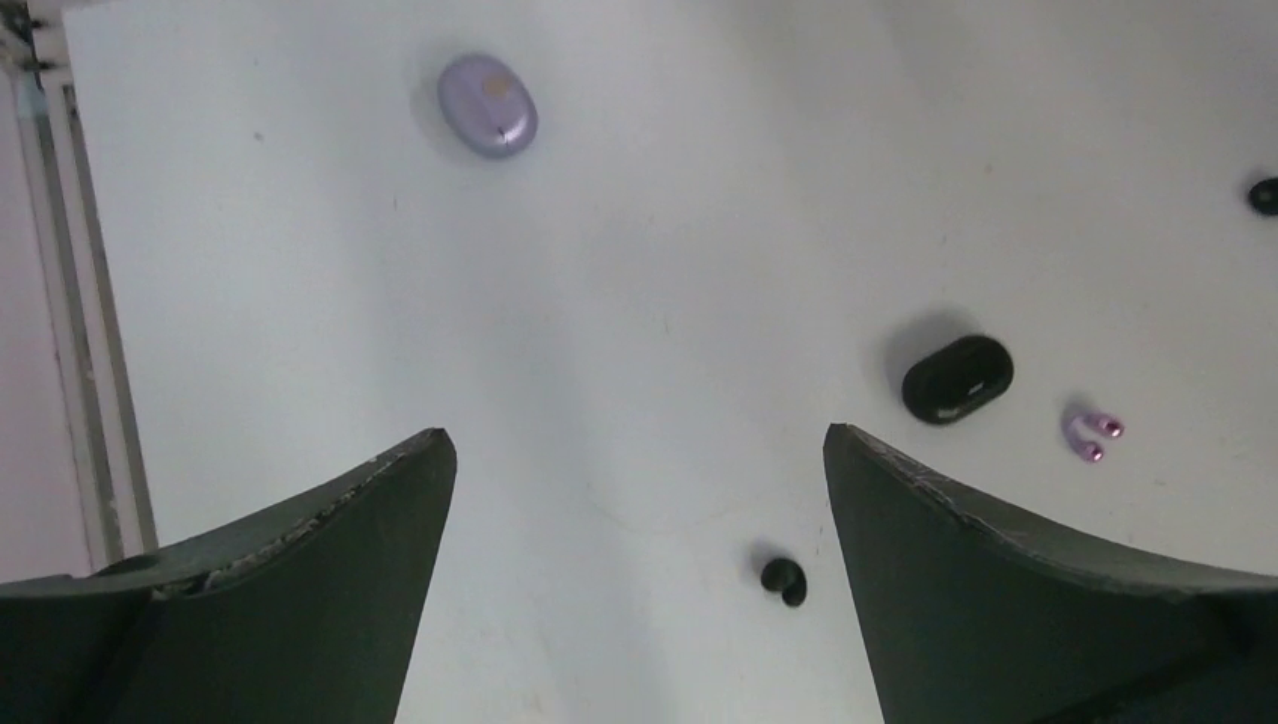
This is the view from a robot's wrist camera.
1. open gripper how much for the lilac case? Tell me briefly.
Close to 0.063 m.
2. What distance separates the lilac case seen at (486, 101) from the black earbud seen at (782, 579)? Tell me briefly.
My estimate is 0.313 m.
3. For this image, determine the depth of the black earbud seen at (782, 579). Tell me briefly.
The depth is 0.350 m.
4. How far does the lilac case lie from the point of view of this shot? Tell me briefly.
That's 0.367 m.
